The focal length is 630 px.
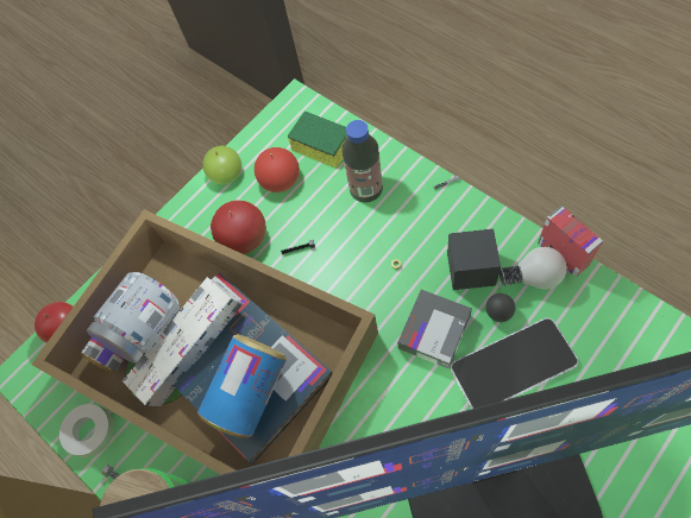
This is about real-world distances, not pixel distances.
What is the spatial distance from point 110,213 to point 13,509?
115.2 cm

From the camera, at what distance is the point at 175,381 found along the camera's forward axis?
85.7cm

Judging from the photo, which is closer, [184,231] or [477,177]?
[184,231]

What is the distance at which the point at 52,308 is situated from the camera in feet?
2.937

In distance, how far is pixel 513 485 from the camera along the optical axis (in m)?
0.772

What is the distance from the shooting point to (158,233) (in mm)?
957

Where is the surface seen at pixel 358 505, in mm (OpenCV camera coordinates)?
(12, 229, 587)

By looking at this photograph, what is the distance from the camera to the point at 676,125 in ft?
6.304

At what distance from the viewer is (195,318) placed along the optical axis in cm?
84.3

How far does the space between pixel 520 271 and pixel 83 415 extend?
62.5cm

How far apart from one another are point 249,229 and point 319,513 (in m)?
0.447

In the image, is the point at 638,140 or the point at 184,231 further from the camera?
the point at 638,140

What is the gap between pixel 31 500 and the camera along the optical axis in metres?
1.105

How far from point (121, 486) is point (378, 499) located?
0.984ft

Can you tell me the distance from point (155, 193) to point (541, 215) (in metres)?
1.201

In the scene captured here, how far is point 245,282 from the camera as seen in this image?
3.081 ft

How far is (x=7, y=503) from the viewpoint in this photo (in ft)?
3.354

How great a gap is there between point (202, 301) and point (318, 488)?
1.531ft

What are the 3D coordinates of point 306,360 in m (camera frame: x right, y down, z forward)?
(-0.053, 0.137, 0.851)

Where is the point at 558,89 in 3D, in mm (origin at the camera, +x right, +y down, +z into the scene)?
(687, -547, 2026)
